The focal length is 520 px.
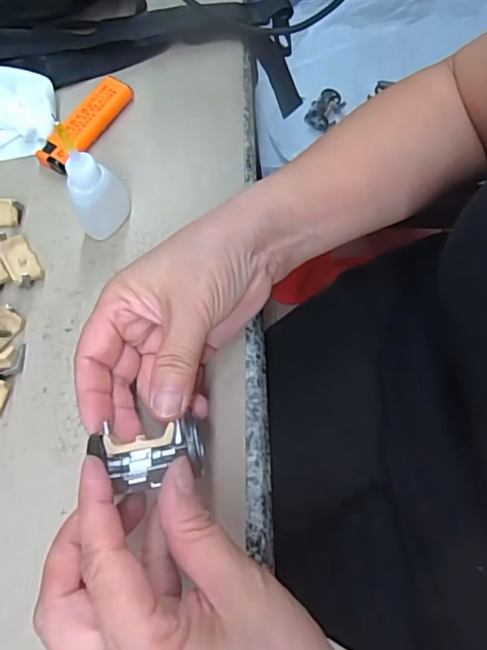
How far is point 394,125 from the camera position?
30.4 cm

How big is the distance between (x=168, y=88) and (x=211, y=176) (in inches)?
3.26

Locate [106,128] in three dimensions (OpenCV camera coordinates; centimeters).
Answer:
(-9.7, -13.9, 34.7)

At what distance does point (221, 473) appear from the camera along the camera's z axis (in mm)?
296

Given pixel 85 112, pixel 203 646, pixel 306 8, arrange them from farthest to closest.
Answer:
pixel 306 8, pixel 85 112, pixel 203 646

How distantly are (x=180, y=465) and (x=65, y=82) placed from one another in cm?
29.2

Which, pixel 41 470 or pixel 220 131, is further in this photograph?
pixel 220 131

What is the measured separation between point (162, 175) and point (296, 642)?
26.6cm

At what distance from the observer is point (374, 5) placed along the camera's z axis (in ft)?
2.258

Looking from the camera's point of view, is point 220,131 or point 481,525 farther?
point 220,131

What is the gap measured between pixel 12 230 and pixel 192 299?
159mm

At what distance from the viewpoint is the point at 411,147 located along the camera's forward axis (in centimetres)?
30.8

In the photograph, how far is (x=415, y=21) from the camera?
695 millimetres

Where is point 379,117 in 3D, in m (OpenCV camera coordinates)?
(0.085, -0.130, 0.308)

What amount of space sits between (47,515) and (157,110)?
10.43 inches

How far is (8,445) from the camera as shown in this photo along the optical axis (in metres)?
0.295

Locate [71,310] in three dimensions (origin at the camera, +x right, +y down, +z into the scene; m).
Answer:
(-0.104, -0.011, 0.313)

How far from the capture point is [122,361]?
0.906 ft

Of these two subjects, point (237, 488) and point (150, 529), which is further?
point (237, 488)

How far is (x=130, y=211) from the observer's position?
33.0 cm

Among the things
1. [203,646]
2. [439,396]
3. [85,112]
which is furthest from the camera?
[85,112]

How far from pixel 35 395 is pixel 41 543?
0.244ft

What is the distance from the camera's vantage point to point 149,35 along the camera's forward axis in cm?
35.3
